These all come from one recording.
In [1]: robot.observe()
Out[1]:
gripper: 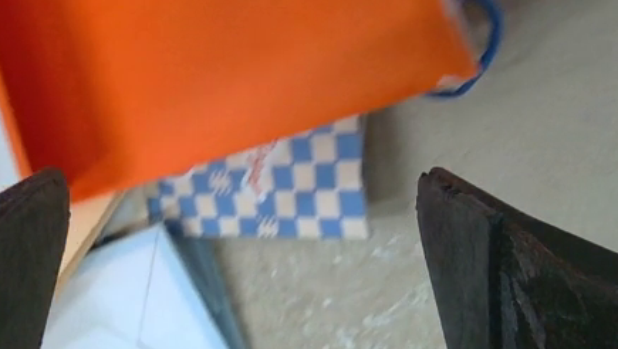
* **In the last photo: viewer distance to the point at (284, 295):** 0.308m
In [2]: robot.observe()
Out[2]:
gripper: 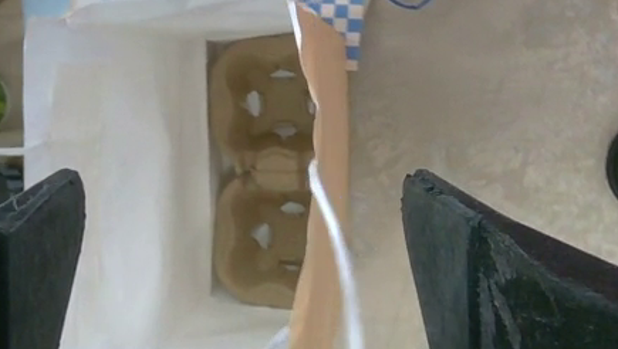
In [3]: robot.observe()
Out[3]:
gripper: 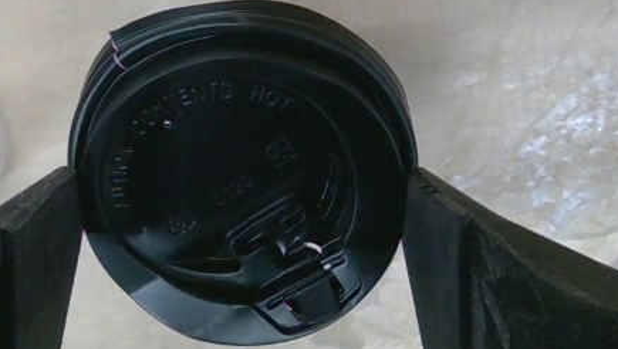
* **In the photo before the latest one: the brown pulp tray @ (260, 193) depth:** 0.520m
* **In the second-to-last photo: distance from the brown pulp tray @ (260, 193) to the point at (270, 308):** 0.094m
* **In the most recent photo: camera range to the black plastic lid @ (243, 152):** 0.142m
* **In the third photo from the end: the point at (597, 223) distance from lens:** 0.239m
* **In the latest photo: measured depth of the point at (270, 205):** 0.148m
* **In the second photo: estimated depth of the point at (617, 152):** 0.493m
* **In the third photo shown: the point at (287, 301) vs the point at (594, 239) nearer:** The point at (287, 301)
